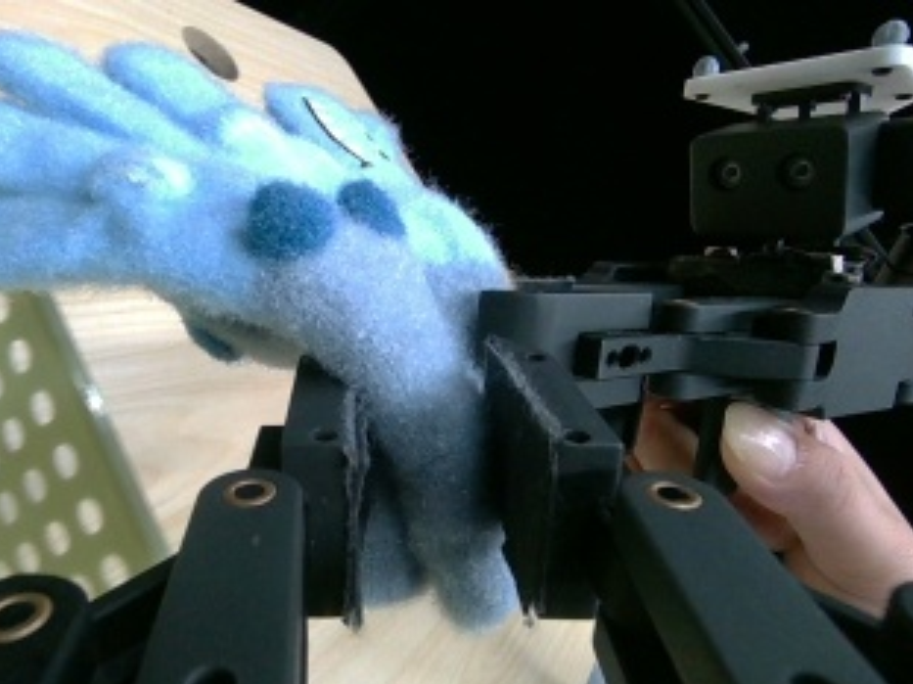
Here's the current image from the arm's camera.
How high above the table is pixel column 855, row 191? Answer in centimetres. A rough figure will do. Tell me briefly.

It's 24 cm up.

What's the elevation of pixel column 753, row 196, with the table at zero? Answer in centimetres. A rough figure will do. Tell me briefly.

It's 22 cm up.

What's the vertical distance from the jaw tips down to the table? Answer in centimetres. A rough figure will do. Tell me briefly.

I'd estimate 16 cm.

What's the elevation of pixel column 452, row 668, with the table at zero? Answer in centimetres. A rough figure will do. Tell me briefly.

Its height is 0 cm.

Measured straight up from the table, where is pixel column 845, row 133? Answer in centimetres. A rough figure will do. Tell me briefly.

It's 25 cm up.

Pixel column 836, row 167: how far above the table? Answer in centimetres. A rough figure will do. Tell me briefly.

It's 24 cm up.

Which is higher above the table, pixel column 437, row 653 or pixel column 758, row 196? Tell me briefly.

It's pixel column 758, row 196.

